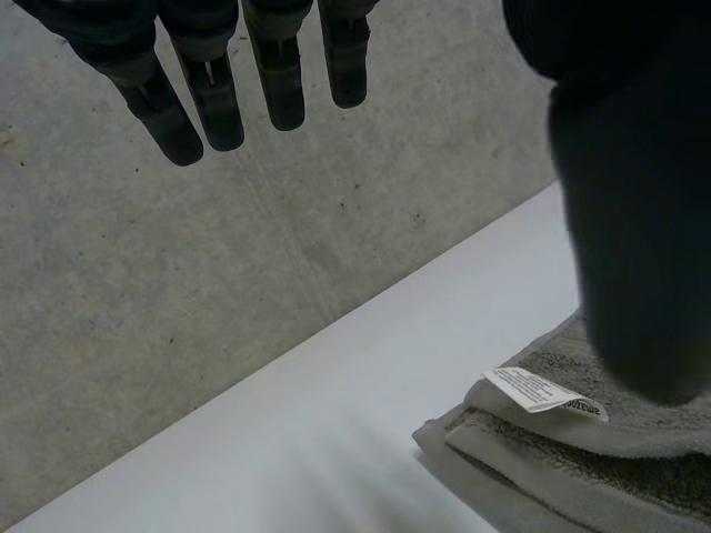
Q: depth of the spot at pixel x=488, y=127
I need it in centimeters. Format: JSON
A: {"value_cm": 77.9}
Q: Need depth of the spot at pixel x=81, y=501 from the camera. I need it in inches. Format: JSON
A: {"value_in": 19.3}
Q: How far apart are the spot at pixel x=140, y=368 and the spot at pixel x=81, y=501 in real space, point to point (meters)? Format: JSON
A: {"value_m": 0.158}
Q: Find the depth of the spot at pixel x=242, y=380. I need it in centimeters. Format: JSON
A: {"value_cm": 61.4}
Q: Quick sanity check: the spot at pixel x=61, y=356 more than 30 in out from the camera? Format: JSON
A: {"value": false}
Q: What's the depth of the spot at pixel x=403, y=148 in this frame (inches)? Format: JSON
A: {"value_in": 28.1}
